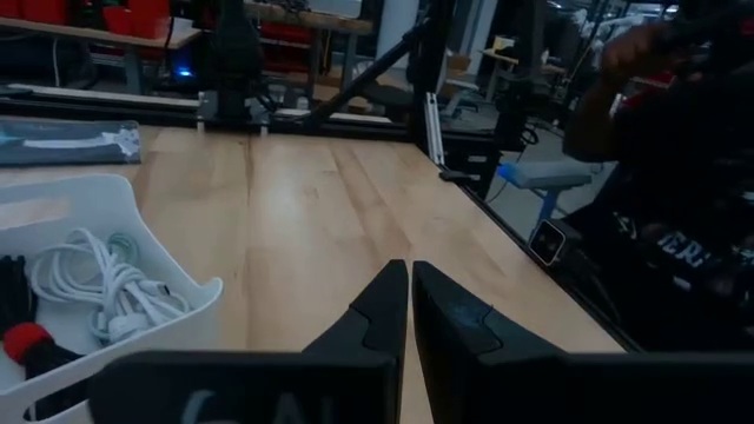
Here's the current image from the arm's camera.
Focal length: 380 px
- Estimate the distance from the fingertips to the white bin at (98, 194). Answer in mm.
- 300 mm.
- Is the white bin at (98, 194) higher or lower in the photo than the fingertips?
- Higher.
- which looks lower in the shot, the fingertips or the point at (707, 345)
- The point at (707, 345).
